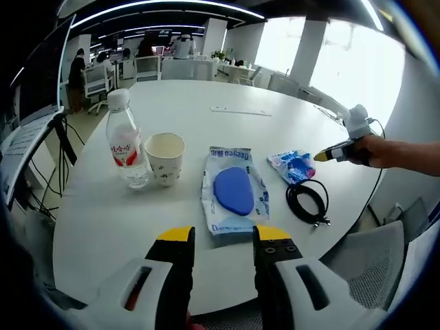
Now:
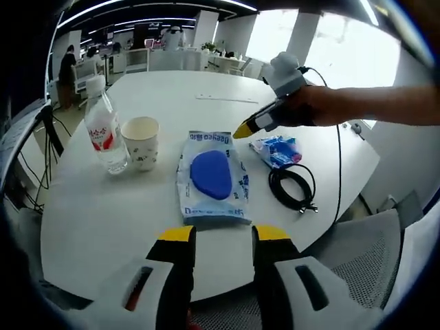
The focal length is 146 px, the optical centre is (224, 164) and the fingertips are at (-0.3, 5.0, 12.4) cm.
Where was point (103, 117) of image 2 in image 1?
[127, 133]
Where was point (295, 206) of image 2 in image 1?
[311, 220]
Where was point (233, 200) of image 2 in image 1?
[255, 216]
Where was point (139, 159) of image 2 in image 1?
[163, 176]
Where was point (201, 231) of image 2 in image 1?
[225, 245]
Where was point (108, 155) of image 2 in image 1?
[130, 170]
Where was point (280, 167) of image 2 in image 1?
[296, 183]
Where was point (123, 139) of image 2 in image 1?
[147, 155]
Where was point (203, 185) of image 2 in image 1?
[227, 202]
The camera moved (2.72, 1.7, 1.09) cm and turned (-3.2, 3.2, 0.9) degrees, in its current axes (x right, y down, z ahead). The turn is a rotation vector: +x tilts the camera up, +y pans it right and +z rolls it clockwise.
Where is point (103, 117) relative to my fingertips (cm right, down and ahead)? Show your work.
Same point in image 1: (127, 133)
Lens distortion: too large to triangulate
Depth by eye ≈ 14.3 cm
Right of the camera ≈ -16.9 cm
Down from the camera ≈ -6.6 cm
From the fingertips = (right, down, depth) - fingertips = (-16.9, -6.6, 14.3) - (-0.3, 5.0, 12.4) = (-16.6, -11.6, 1.9) cm
Would the fingertips close on that exact spot? no
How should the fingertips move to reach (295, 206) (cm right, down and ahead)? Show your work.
Same point in image 1: (311, 220)
Lens distortion: too large to triangulate
Depth by eye ≈ 25.2 cm
Right of the camera ≈ 14.1 cm
Down from the camera ≈ 8.3 cm
From the fingertips = (right, down, depth) - fingertips = (14.1, 8.3, 25.2) - (-0.3, 5.0, 12.4) = (14.4, 3.3, 12.8) cm
Would the fingertips close on that exact spot? no
